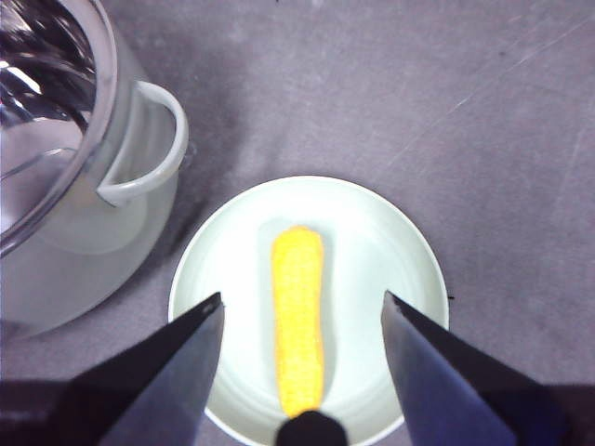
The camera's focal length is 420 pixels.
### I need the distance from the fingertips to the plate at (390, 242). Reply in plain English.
Around 209 mm to the plate at (390, 242).

